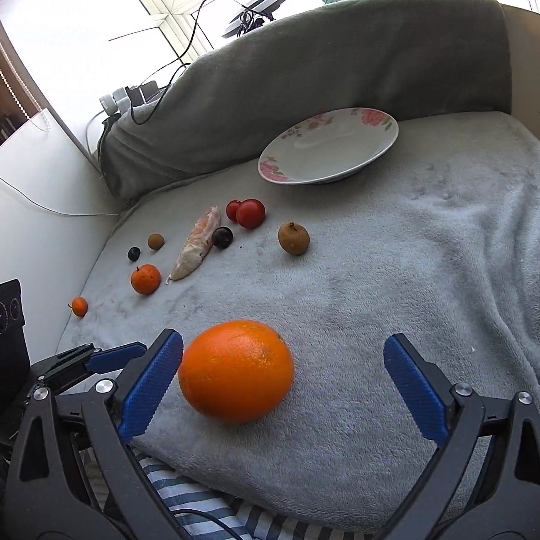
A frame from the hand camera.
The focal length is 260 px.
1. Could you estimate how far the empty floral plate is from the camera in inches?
12.3
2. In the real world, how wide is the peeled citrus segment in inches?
1.2
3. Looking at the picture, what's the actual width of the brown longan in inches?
1.2
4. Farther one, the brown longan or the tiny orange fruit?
tiny orange fruit
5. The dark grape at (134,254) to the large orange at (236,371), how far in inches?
13.6
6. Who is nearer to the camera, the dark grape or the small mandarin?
small mandarin
